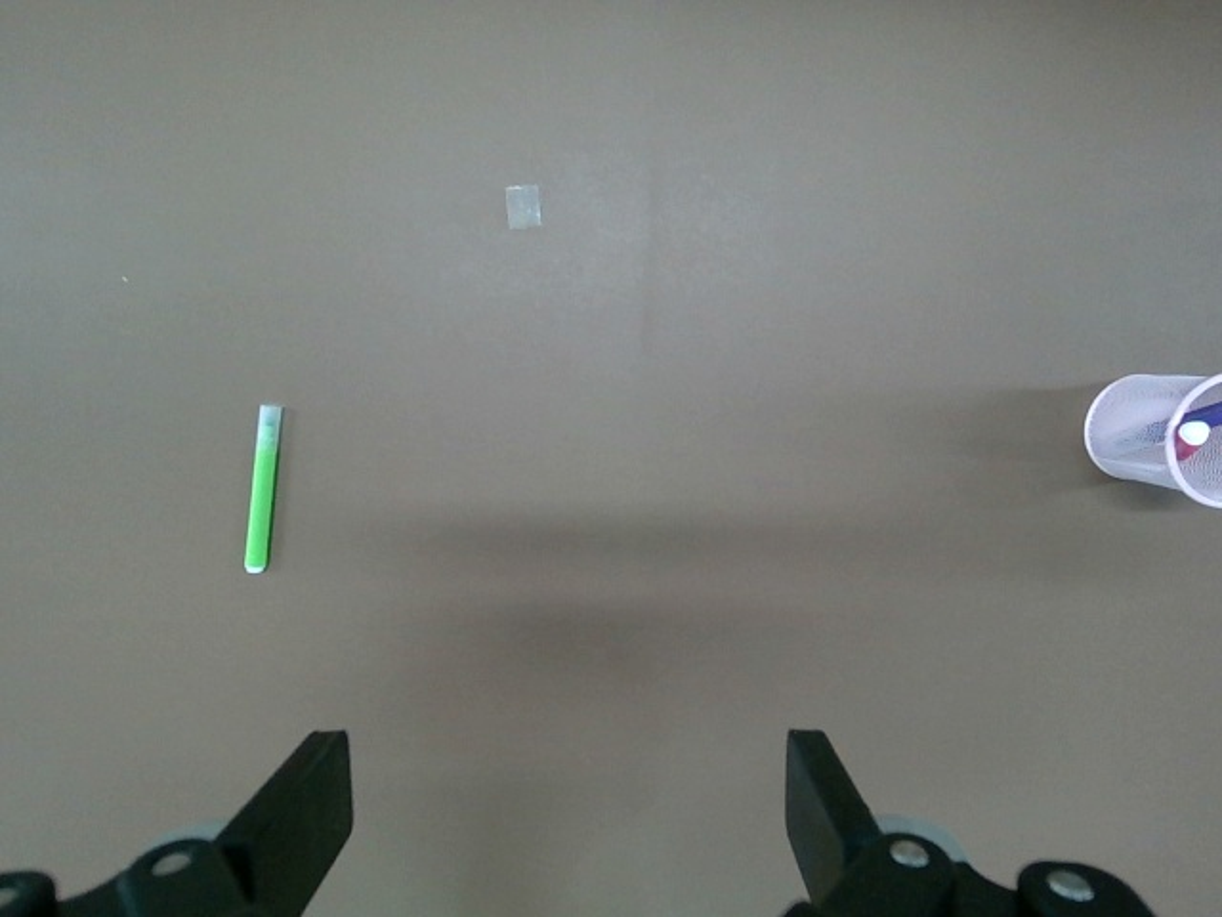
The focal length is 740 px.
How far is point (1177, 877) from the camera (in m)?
0.62
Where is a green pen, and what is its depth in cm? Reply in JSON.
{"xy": [264, 490], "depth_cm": 56.8}
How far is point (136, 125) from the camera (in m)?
0.53
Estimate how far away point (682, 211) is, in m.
0.54
